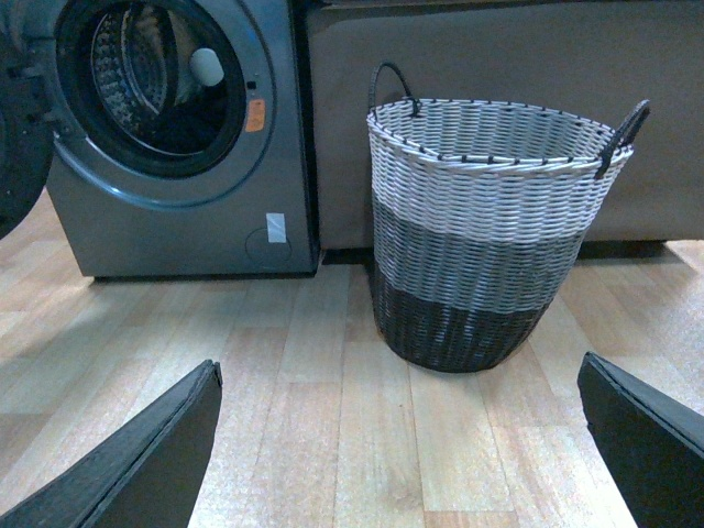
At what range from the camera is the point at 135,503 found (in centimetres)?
7.0

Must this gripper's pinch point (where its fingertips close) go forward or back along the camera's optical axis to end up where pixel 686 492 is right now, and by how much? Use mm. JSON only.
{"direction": "back", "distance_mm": 27}

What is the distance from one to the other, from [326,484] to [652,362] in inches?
26.21

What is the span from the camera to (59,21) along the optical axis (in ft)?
2.511

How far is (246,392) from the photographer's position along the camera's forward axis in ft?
2.621

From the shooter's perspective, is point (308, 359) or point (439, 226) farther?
point (308, 359)

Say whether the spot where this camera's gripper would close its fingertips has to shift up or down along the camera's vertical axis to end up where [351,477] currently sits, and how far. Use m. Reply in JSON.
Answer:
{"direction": "down", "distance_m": 0.284}

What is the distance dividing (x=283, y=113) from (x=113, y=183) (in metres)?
0.409

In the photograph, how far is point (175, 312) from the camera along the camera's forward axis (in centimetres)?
100.1

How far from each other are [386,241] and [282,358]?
322 millimetres

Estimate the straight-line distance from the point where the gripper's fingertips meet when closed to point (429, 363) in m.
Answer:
0.761

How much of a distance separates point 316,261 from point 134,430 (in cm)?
104.5

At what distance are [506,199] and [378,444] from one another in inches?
16.70

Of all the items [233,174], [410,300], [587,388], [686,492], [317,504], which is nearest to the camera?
[686,492]

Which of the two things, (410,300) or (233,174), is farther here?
(233,174)

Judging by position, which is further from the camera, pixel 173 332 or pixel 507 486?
pixel 173 332

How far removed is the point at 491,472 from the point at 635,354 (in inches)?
17.06

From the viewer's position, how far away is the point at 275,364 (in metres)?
0.857

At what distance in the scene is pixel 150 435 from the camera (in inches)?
2.97

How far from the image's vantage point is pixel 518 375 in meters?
0.816

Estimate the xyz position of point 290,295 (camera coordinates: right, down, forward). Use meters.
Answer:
(-0.146, 0.062, 1.047)

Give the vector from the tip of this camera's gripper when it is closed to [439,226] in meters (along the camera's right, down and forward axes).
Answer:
(0.122, -0.087, 0.556)

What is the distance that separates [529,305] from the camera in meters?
0.731

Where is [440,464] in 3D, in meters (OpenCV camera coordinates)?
(0.133, 0.296, 0.659)

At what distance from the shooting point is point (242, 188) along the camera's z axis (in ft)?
3.178

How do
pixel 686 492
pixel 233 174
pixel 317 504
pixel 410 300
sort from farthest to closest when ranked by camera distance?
pixel 233 174, pixel 410 300, pixel 317 504, pixel 686 492

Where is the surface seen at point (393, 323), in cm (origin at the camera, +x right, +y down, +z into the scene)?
(7.8, 10.5, 84.2)
